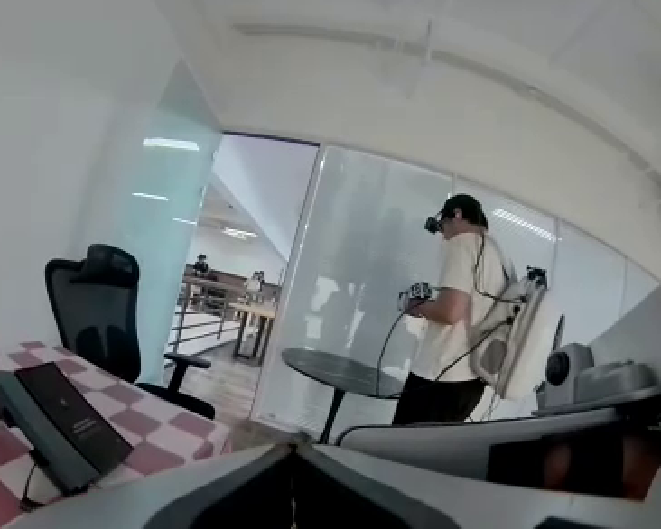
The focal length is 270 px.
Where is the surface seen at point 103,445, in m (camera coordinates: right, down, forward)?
(-0.288, 0.226, 0.228)

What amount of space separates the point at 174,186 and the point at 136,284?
0.942 meters

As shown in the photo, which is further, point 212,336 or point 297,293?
point 212,336

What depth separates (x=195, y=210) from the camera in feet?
6.981

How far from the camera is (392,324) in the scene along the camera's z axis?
209.4 cm

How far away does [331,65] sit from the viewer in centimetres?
228.8

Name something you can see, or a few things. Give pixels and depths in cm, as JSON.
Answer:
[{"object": "telephone", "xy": [55, 421], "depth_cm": 19.5}, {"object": "office chair", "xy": [96, 309], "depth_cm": 88.8}]

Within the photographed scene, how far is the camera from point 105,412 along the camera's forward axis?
0.338m

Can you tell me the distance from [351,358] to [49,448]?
2028 millimetres

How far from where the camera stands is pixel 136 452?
279mm

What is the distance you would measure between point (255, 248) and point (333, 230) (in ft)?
4.155

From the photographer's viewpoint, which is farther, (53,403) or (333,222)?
(333,222)

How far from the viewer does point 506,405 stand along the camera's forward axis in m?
1.935

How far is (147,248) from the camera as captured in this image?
1610mm

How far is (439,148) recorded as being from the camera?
222.8cm

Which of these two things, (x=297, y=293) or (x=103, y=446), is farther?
(x=297, y=293)

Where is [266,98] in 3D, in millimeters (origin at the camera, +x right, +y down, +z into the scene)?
(-523, -1493, 2247)

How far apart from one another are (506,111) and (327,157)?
5.787 ft
